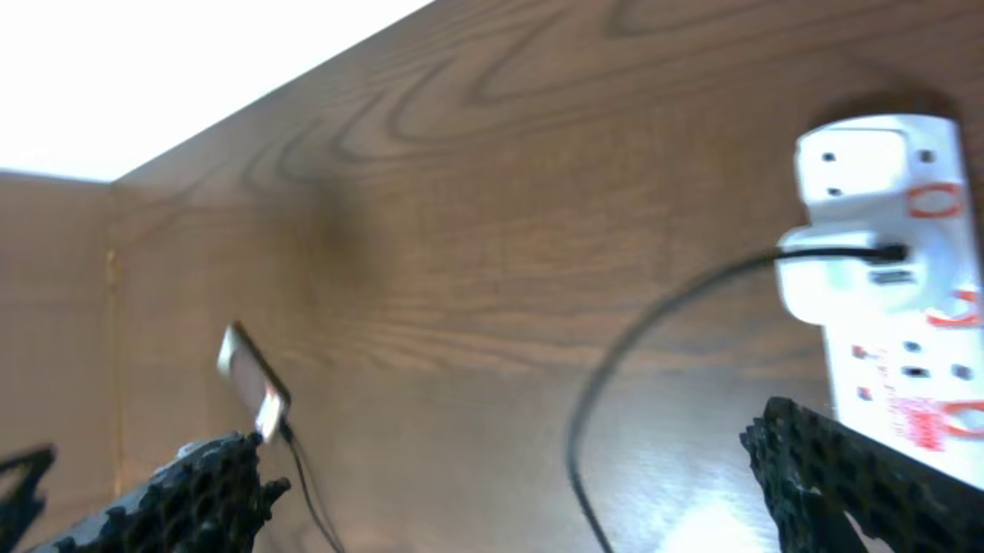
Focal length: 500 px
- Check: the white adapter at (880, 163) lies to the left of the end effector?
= No
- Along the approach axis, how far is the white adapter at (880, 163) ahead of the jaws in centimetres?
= 18.5
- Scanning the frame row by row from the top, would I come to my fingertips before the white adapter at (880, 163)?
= No
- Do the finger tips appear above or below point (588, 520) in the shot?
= Above
